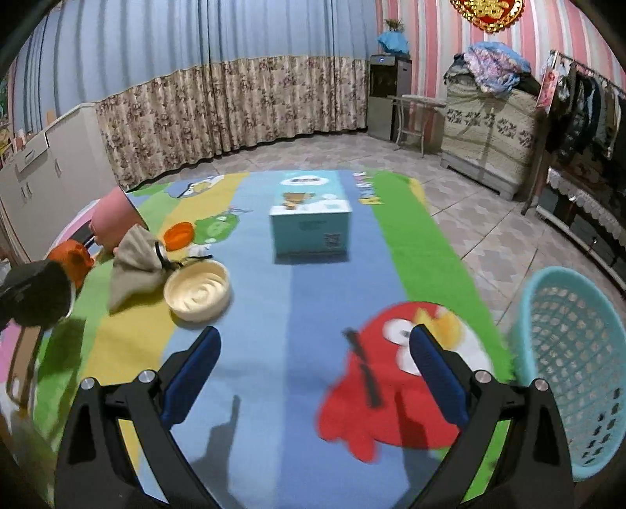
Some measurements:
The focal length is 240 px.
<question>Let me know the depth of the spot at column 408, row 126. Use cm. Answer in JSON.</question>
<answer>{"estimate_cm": 216.5}</answer>
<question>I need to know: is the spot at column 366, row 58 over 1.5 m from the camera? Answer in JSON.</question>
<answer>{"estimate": true}</answer>
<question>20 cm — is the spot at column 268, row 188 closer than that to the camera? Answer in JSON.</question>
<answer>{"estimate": false}</answer>
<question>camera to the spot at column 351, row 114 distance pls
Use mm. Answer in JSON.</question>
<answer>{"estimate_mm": 2477}</answer>
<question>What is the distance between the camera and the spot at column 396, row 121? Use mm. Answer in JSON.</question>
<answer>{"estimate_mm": 2217}</answer>
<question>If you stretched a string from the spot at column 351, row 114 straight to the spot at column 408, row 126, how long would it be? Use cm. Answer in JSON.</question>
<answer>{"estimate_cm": 70.5}</answer>
